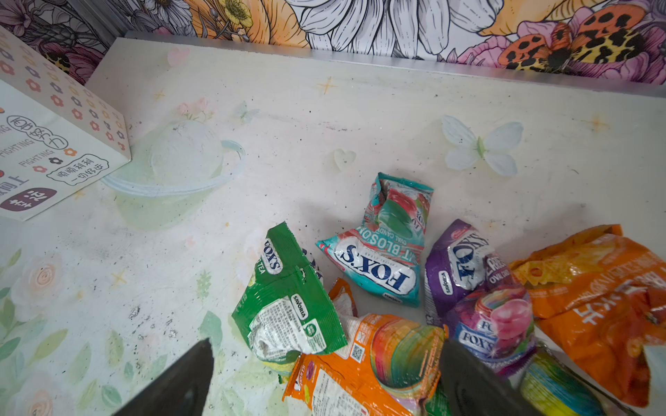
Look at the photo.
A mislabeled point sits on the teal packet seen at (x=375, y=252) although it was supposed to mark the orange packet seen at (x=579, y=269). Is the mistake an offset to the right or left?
left
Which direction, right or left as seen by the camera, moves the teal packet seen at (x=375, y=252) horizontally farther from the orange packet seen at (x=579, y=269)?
left
